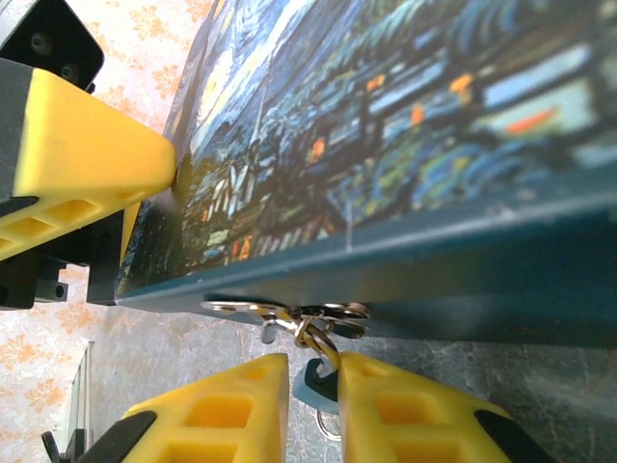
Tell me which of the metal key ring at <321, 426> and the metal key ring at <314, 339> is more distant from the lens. metal key ring at <321, 426>
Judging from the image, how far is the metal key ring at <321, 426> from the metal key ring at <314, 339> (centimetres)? 6.2
